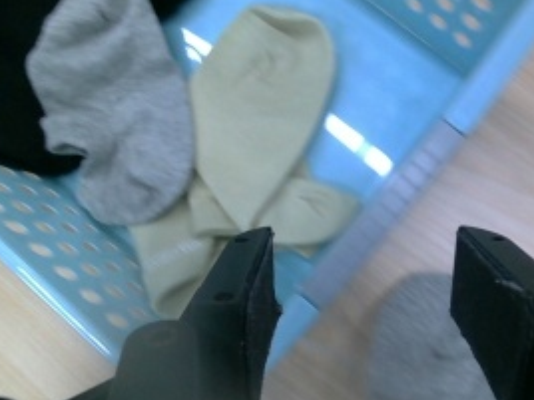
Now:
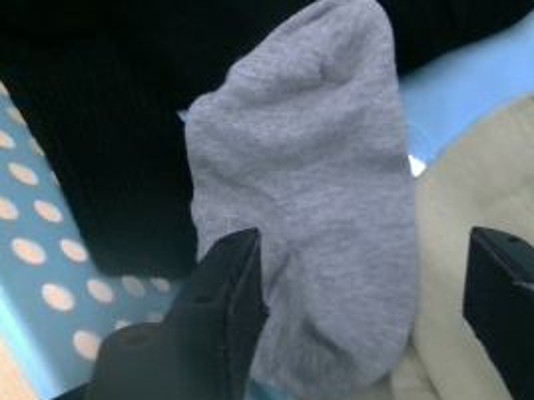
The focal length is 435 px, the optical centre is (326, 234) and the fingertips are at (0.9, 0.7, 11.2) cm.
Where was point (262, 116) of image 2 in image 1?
[72, 52]
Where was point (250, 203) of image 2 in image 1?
[83, 114]
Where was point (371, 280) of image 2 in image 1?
[166, 143]
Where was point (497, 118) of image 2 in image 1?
[234, 28]
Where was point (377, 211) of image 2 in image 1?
[163, 101]
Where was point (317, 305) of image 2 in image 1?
[137, 167]
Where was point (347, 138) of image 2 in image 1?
[131, 56]
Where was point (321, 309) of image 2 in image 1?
[139, 168]
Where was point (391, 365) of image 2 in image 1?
[182, 187]
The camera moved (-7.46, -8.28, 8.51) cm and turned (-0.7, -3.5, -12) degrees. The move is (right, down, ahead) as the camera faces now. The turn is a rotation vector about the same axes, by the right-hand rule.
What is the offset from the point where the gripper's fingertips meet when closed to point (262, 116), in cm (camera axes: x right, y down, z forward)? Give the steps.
Same point in image 1: (72, 52)
Lens distortion: small
Without the rotation = (72, 52) rotated by (0.7, 3.5, 12) degrees = (147, 6)
Parallax in x = 147 - 262 = -115 px
Pixels from centre = 147 - 326 = -179 px
Depth = (focal length · move right - pixels from centre · move ahead) / parallax = (435 · (-7.46) - (-179) · 8.51) / (-115) = (-3245.1 - (-1523.29)) / (-115) = -1721.81 / (-115) = 15.0 cm
Right of the camera = (x - centre x) · depth / focal length = (262 - 326) · 15.0 / 435 = -2.2 cm
Down from the camera = (y - centre y) · depth / focal length = (116 - 234) · 15.0 / 435 = -4.1 cm
Offset = (right, down, depth) - fingertips = (-2.2, -4.1, 15.0) - (0.9, 0.7, 11.2) = (-3.1, -4.8, 3.8) cm
Would the fingertips close on that exact spot? no
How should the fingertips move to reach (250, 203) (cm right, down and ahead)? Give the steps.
Same point in image 1: (83, 114)
Lens distortion: small
Without the rotation = (83, 114) rotated by (0.7, 3.5, 12) degrees = (145, 68)
Parallax in y = 68 - 203 = -135 px
Pixels from centre = 68 - 234 = -166 px
Depth = (focal length · move down - pixels from centre · move ahead) / parallax = (435 · (-8.28) - (-166) · 8.51) / (-135) = (-3601.8 - (-1412.66)) / (-135) = -2189.14 / (-135) = 16.2 cm
Right of the camera = (x - centre x) · depth / focal length = (250 - 326) · 16.2 / 435 = -2.8 cm
Down from the camera = (y - centre y) · depth / focal length = (203 - 234) · 16.2 / 435 = -1.2 cm
Offset = (right, down, depth) - fingertips = (-2.8, -1.2, 16.2) - (0.9, 0.7, 11.2) = (-3.7, -1.9, 5.0) cm
Would the fingertips close on that exact spot? no
